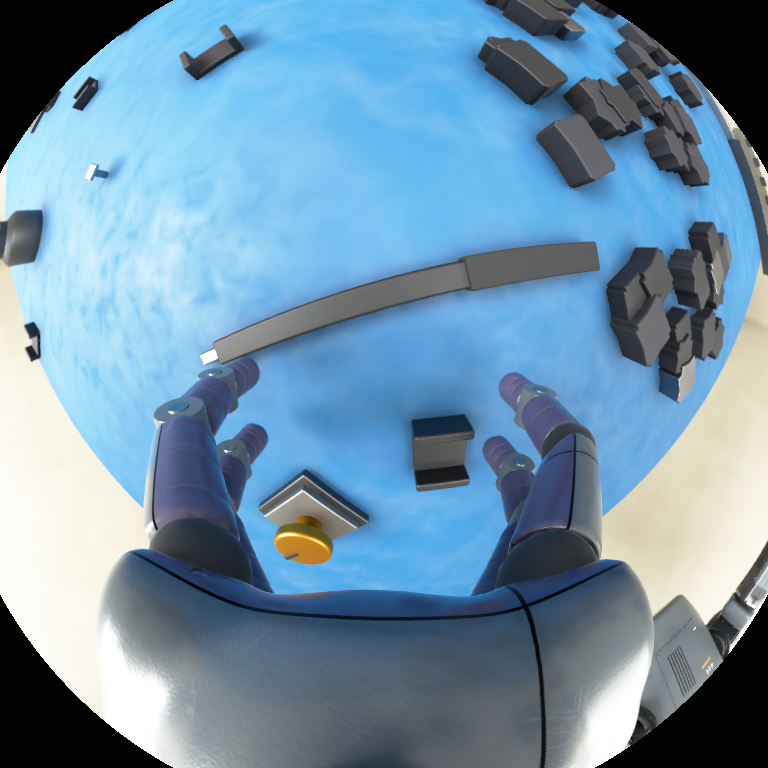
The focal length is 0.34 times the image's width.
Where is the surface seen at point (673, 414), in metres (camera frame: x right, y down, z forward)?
(0.402, 0.042, 0.204)

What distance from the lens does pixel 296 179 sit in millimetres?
130

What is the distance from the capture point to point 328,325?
155 millimetres

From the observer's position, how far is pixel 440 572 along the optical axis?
28.2 cm

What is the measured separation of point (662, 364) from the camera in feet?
0.559

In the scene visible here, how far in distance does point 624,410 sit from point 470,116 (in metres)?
0.304

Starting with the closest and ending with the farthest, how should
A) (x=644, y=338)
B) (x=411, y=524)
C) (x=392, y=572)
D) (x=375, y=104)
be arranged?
(x=375, y=104)
(x=644, y=338)
(x=411, y=524)
(x=392, y=572)

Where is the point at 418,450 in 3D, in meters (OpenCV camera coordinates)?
(0.026, 0.051, 0.195)

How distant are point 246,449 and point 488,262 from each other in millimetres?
178

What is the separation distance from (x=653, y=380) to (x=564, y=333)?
0.166m

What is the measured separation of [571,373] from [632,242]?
14.3cm

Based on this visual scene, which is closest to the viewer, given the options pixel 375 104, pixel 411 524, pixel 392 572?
pixel 375 104

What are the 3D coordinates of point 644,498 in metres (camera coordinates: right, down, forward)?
(1.399, 0.615, 0.822)

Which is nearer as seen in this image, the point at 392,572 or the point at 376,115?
the point at 376,115

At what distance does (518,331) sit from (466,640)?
0.187m

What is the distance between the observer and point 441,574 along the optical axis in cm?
28.5

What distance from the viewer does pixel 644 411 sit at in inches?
7.85

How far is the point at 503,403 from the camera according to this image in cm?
19.1

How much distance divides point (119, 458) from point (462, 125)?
51.2 cm

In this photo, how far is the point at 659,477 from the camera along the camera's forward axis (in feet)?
2.654

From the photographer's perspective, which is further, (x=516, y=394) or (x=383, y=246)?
(x=383, y=246)

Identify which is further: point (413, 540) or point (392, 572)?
point (392, 572)

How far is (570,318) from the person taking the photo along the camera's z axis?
165 mm
